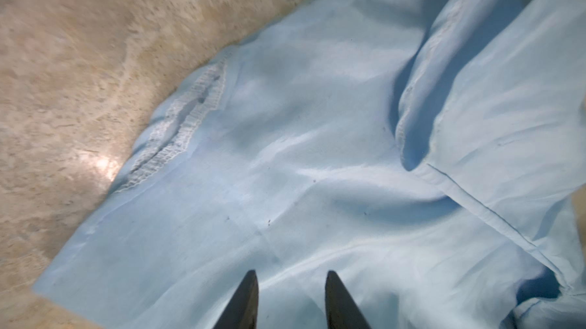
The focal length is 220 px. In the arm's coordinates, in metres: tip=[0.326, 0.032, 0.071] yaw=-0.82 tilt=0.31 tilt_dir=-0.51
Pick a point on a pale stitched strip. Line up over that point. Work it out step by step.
Pale stitched strip: at (182, 124)
Spot straight below the gripper: (262, 199)
Offset right in the picture: about -0.042 m
Offset up in the picture: about 0.052 m
Picture right, in the arm's axes = (cos(yaw), sin(yaw)) = (cos(-0.82), sin(-0.82)) = (0.682, -0.731)
Picture up, in the arm's axes = (-sin(yaw), cos(yaw)) = (0.731, 0.682)
Move = offset right * picture right + offset up * picture up = -0.042 * (0.682, -0.731) + 0.052 * (0.731, 0.682) = (0.009, 0.066) m
New position = tip + move = (0.326, 0.032) + (0.009, 0.066) = (0.335, 0.098) m
Length of the move = sqrt(0.009^2 + 0.066^2) = 0.067 m
Lined up before moving (within 0.02 m)? 0.067 >= 0.02, so no
